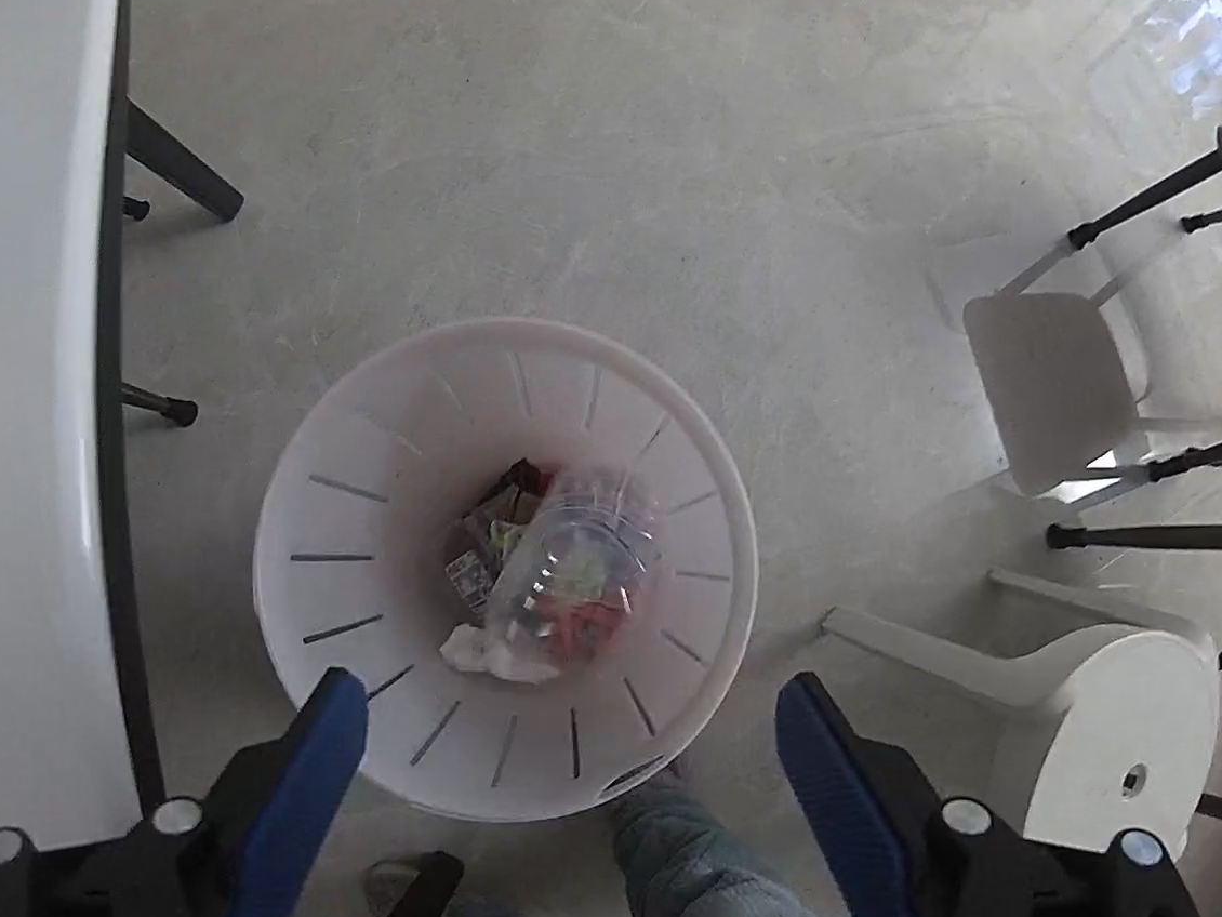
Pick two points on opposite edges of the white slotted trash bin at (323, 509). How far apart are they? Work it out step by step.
Actual size ≈ 25.3 cm
Edges: (333, 386), (686, 749)
Apparent size = √((686 − 333)² + (749 − 386)²) = 506 px
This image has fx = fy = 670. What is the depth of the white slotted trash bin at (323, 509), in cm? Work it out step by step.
Distance = focal length × actual size ÷ apparent size = 670 × 25.3 ÷ 506 = 33.5 cm
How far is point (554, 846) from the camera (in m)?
0.828
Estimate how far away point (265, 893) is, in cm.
6.9
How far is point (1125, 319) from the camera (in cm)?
85.7
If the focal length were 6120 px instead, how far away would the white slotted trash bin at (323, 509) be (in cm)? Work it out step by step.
Distance = focal length × actual size ÷ apparent size = 6120 × 25.3 ÷ 506 = 306.0 cm
